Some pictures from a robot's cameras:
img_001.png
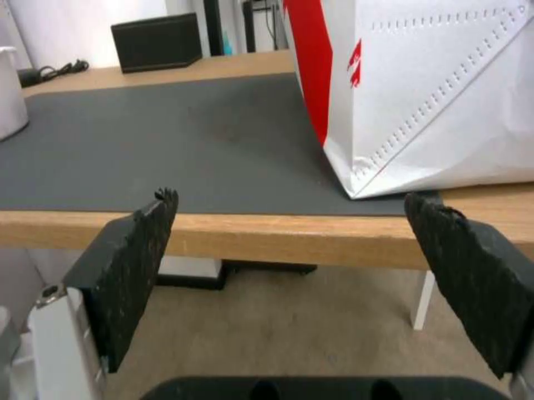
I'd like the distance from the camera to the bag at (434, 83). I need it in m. approx. 0.192 meters
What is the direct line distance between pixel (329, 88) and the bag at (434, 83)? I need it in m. approx. 0.074 meters
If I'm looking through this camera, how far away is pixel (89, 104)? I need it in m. approx. 0.545 meters
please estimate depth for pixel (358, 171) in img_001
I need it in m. approx. 0.220 meters
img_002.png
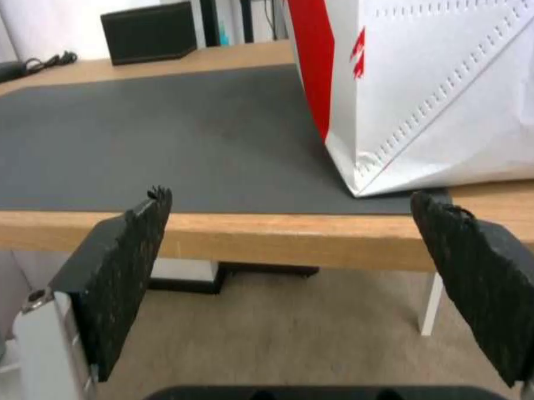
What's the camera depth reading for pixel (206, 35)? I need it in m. approx. 0.951 meters
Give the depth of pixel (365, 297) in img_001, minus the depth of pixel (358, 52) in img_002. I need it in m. 0.943 meters
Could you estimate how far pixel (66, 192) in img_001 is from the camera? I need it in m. approx. 0.292 meters
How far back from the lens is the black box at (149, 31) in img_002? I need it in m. approx. 0.717 meters
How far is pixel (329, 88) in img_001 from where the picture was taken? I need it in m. approx. 0.217 meters
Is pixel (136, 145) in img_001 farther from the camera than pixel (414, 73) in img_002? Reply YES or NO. YES
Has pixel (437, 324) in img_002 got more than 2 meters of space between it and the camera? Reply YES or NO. NO
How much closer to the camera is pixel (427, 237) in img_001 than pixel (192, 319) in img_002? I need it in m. 1.057 meters
